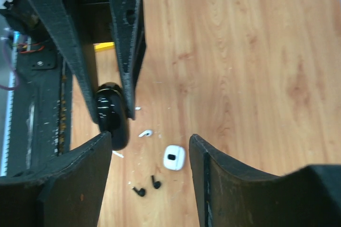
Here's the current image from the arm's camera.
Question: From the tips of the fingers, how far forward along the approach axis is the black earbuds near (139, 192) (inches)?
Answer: 2.8 in along the approach axis.

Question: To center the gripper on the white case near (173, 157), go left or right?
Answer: Right, no doubt.

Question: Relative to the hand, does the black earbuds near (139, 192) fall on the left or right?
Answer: From what I can see, left.

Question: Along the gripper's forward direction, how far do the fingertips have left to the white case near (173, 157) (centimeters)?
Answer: 13.1 cm along the approach axis.

